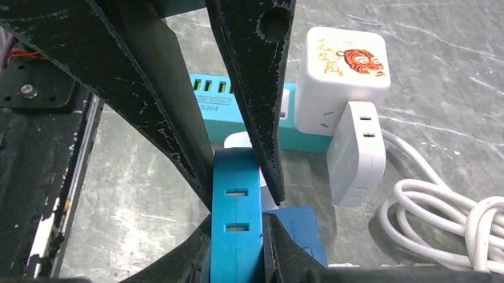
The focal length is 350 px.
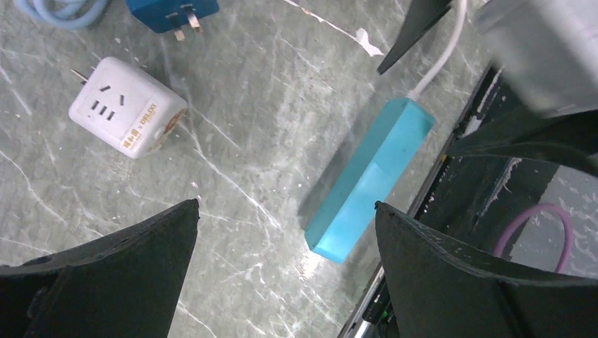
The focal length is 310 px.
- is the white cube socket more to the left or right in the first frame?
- Right
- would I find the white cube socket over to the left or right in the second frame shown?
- Left
